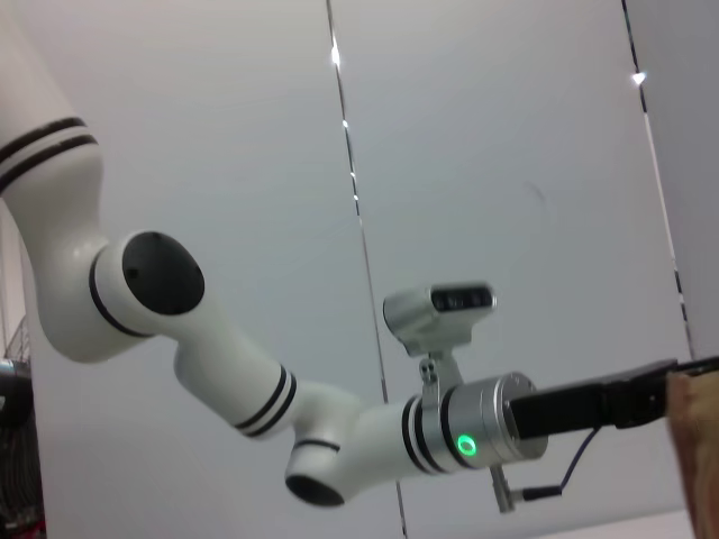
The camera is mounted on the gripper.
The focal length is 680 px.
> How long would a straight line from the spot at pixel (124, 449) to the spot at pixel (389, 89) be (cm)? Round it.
55 cm
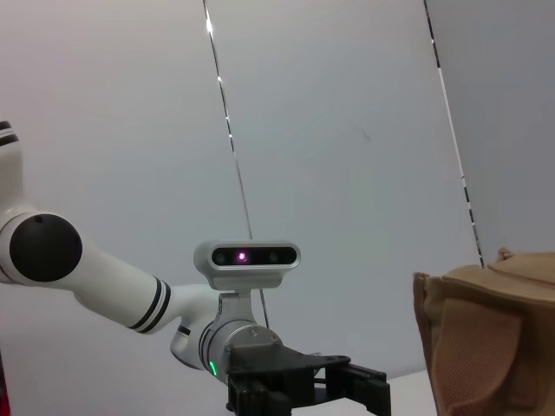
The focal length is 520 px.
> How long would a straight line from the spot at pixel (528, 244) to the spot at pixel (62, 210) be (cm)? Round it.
75 cm
